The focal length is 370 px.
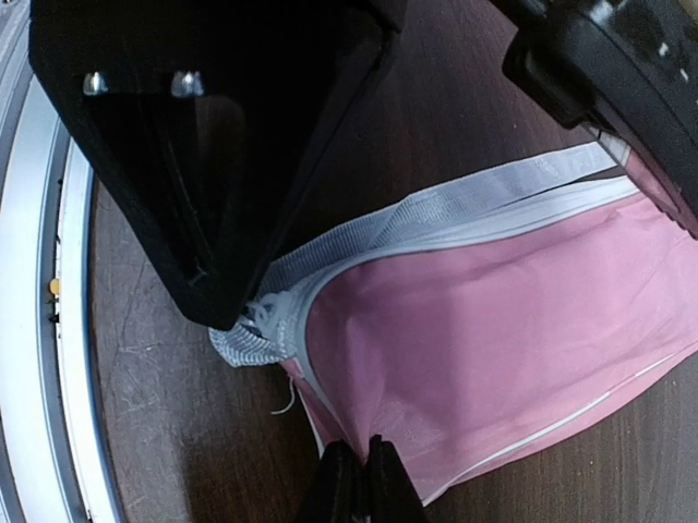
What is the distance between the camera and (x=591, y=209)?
16.1 cm

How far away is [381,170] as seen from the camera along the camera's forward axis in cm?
14.2

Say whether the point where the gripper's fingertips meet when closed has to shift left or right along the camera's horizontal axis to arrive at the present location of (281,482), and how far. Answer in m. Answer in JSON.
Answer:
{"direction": "left", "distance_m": 0.026}

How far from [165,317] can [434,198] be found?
0.358 feet

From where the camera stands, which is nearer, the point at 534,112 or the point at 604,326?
the point at 604,326

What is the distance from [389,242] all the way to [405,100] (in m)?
0.069

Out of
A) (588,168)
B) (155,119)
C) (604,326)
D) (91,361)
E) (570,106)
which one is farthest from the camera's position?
(588,168)

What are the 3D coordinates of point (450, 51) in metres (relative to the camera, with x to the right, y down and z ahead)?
(0.052, -0.112, 0.173)

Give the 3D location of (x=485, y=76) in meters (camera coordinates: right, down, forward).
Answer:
(0.072, -0.100, 0.177)

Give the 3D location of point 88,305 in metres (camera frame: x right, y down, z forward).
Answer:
(-0.088, 0.015, 0.100)

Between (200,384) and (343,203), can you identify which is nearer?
(200,384)

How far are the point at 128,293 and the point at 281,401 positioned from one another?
6.2 centimetres

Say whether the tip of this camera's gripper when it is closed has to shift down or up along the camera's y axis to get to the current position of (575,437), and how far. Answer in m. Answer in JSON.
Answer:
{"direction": "down", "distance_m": 0.033}

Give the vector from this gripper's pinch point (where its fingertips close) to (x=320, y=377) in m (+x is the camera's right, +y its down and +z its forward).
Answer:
(-0.011, -0.021, 0.009)

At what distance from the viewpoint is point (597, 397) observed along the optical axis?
0.146 m

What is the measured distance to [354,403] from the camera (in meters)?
0.109

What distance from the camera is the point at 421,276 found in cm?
13.3

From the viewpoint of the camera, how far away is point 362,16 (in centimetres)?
3.9

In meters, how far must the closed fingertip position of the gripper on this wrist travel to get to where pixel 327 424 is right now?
0.016

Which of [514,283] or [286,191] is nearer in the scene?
[286,191]

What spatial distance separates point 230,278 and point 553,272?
0.133m

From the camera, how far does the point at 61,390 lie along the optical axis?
0.090m

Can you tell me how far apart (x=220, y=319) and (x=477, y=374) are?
94 millimetres

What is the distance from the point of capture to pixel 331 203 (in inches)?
5.23

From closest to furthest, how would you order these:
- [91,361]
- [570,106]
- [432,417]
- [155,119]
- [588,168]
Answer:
[570,106], [155,119], [91,361], [432,417], [588,168]

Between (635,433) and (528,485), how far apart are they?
94mm

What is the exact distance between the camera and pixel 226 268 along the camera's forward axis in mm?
75
